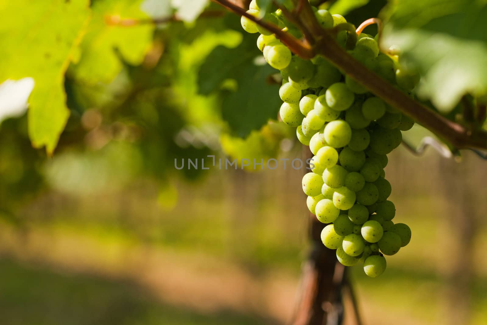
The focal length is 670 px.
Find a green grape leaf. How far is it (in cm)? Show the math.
Location: (248, 86)
Opposite edges: (221, 46), (260, 126)
Size in pixels = √((260 − 221)² + (126 − 46)²) = 89 px
Actual size ≈ 5.7 cm
Distance from the camera = focal length × actual size ÷ size in pixels = 670 × 5.7 ÷ 89 = 42.9 cm
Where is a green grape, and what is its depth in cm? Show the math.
Location: (384, 140)
Opposite edges: (370, 145), (401, 134)
Size in pixels = √((401 − 370)² + (145 − 134)²) = 33 px
Actual size ≈ 1.5 cm
Distance from the camera = focal length × actual size ÷ size in pixels = 670 × 1.5 ÷ 33 = 30.5 cm
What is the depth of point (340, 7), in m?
0.386
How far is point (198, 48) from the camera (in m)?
0.510
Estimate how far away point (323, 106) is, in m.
0.295
